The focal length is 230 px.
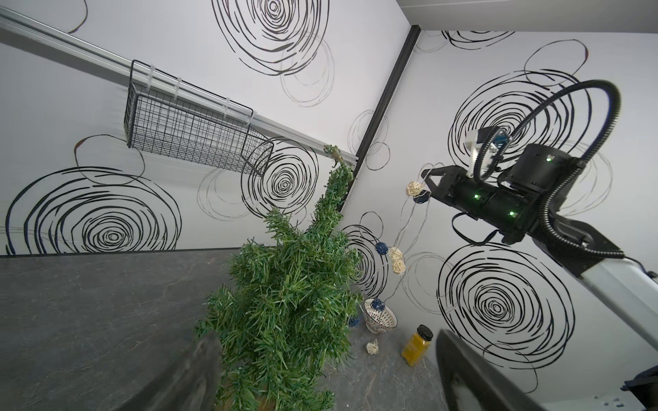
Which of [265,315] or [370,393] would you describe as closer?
[265,315]

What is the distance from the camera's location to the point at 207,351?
0.278ft

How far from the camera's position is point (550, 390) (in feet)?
1.903

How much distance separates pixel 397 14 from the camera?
32.65 inches

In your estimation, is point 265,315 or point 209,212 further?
point 209,212

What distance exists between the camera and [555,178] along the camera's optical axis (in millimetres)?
326

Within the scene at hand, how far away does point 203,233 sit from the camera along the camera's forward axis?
29.73 inches

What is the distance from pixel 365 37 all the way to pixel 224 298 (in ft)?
2.816

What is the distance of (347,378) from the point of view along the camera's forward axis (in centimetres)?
54.4

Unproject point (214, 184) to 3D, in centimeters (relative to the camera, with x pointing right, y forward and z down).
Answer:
(-34.8, 71.1, -6.8)

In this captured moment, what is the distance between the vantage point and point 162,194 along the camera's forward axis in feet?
2.087

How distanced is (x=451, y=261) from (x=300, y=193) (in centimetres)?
59.1

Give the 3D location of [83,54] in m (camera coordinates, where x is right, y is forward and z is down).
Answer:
(-0.437, 0.414, -0.260)

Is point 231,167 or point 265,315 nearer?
point 265,315

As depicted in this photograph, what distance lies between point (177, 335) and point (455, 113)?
3.202ft

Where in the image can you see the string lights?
(397, 261)

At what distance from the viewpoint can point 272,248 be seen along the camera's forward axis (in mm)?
310

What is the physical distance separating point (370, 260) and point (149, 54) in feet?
2.952
